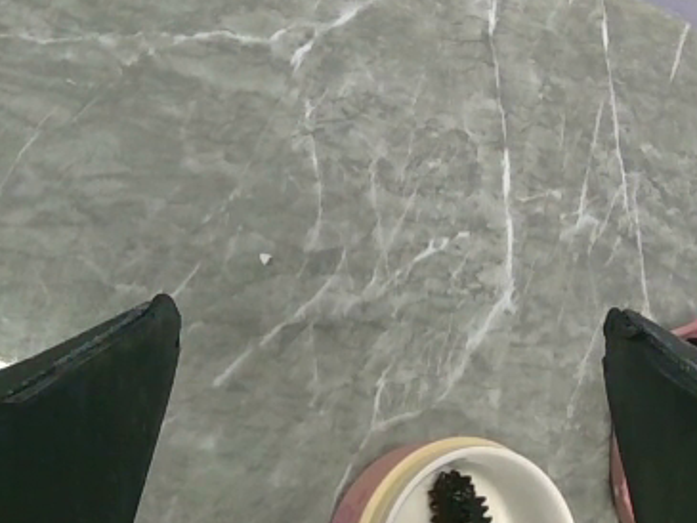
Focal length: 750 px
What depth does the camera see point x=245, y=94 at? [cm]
It's about 39.6 centimetres away.
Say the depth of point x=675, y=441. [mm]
Estimated at 105 millimetres.
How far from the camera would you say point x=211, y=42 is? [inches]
Estimated at 15.5 inches.
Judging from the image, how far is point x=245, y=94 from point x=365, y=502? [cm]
About 21.3 centimetres apart.
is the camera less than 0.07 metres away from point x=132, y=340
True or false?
false
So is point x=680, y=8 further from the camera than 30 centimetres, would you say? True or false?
true
